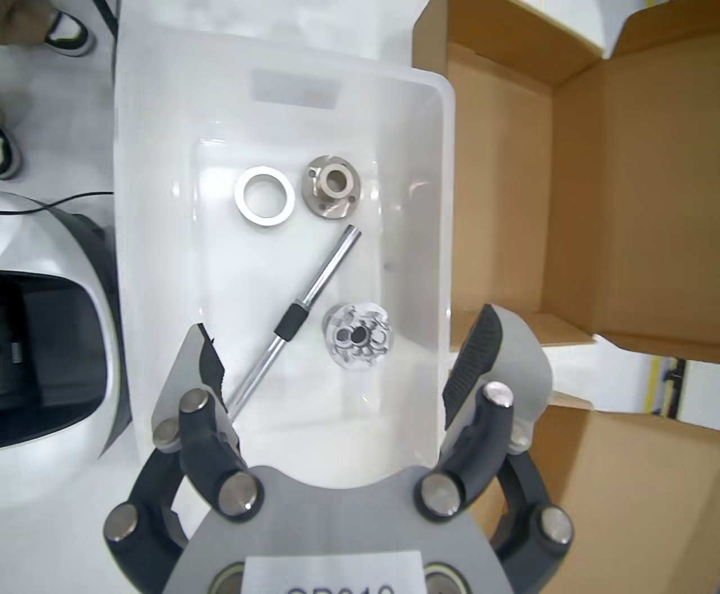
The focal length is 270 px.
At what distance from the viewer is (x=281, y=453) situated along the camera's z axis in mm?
267

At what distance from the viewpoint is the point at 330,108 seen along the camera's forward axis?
0.20m

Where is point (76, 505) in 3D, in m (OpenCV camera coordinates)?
(-0.274, 0.212, 0.238)

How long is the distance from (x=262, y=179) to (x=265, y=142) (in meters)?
0.03

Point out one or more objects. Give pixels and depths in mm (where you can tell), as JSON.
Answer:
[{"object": "long rod", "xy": [314, 281], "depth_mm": 256}, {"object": "round flange", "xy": [333, 185], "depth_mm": 248}, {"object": "clear plastic bin", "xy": [280, 79]}, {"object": "notched hub", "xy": [357, 337], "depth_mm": 220}, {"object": "flat ring", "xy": [263, 197]}]

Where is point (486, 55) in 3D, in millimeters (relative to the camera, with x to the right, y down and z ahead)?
(150, -266, 283)

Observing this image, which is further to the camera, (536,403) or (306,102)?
(306,102)

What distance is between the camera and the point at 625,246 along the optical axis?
259mm

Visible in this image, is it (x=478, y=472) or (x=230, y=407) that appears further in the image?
(x=230, y=407)

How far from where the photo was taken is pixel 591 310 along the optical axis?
284mm

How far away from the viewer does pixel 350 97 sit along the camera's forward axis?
0.19m

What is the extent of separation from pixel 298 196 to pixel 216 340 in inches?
5.85

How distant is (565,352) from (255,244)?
444 mm

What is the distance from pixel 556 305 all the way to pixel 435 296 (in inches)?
8.58

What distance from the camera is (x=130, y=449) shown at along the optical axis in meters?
0.24

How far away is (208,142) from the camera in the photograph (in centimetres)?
21.9

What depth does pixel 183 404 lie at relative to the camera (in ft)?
0.25

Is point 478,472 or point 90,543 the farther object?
point 90,543
